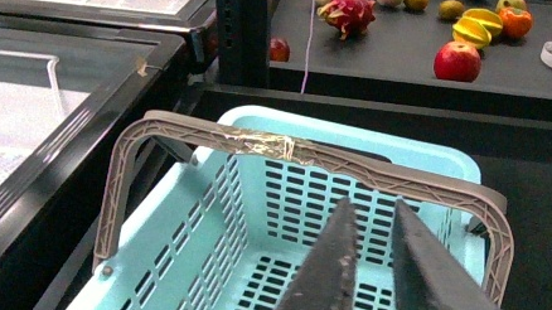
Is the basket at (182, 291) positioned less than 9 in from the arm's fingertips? no
